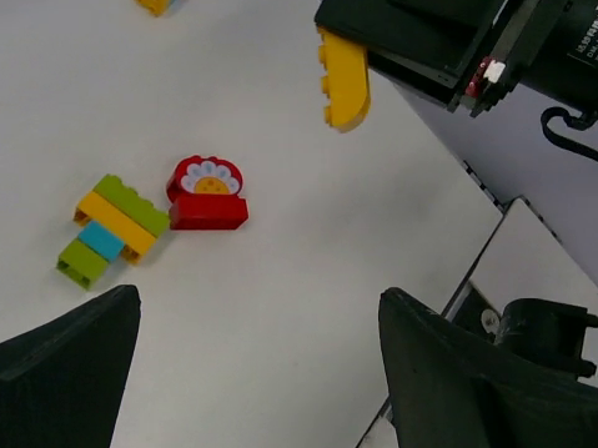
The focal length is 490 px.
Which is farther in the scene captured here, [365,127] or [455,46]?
[365,127]

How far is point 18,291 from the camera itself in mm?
348

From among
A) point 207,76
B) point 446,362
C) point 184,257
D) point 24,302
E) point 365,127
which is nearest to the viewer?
point 446,362

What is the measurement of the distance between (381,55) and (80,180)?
269 millimetres

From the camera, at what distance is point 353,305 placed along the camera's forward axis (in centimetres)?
49.2

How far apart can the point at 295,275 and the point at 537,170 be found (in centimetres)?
39.1

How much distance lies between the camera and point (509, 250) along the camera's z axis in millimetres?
642

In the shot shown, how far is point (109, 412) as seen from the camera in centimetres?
11.9

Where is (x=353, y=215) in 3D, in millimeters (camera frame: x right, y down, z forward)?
(59, -9, 536)

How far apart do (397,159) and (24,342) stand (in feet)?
1.799

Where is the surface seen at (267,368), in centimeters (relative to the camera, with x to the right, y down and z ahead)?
(-2.7, 12.7, 42.2)

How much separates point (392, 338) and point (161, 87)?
1.355 feet

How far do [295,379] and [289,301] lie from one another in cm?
7.2

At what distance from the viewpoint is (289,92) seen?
21.88 inches

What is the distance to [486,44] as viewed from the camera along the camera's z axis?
225mm

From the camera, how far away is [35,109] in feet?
1.328

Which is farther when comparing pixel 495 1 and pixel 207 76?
pixel 207 76

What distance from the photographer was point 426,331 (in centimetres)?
10.6

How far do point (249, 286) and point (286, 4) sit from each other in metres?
0.368

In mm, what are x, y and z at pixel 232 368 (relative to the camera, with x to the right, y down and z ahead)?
(-56, 123, 407)

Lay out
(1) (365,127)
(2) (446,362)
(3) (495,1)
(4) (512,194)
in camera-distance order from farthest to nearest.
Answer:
(4) (512,194) → (1) (365,127) → (3) (495,1) → (2) (446,362)

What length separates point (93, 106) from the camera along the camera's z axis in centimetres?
43.2

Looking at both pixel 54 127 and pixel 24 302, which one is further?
pixel 54 127
